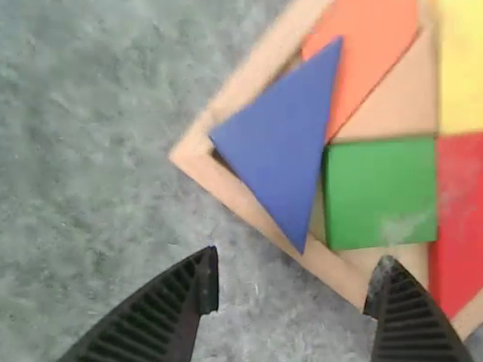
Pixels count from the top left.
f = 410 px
Moving the green square over to the square wooden tray at x=228, y=104 requires a horizontal shift in the frame to the left.
In camera directions, the square wooden tray at x=228, y=104 must be moved to the blue triangle at x=283, y=145 by 0.017m right, 0.013m down and 0.003m back.
The green square is the target; the vertical direction the square wooden tray at x=228, y=104 needs to travel in the image is down.
